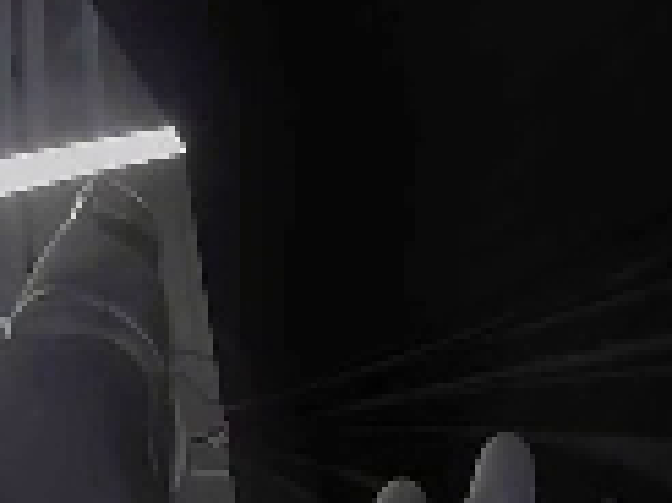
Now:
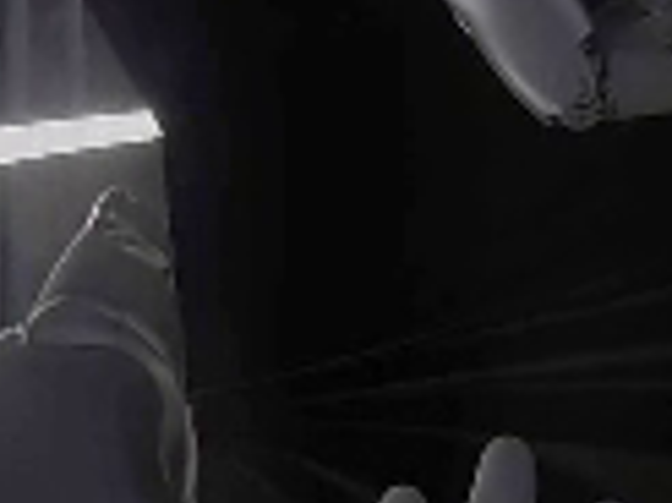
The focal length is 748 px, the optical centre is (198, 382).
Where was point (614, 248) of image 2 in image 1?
[652, 233]
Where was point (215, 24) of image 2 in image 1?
[236, 35]
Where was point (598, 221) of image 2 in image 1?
[634, 207]
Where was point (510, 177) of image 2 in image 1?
[543, 169]
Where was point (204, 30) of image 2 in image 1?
[225, 42]
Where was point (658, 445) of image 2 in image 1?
out of view
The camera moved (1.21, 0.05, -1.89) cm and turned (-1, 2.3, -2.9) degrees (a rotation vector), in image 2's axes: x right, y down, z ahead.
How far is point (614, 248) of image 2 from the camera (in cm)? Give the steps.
Same point in image 1: (652, 233)
Lens distortion: too large to triangulate
Depth by eye ≈ 99.8 cm
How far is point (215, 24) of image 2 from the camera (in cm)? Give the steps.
Same point in image 1: (236, 35)
Lens distortion: too large to triangulate
Depth by eye ≈ 153.8 cm
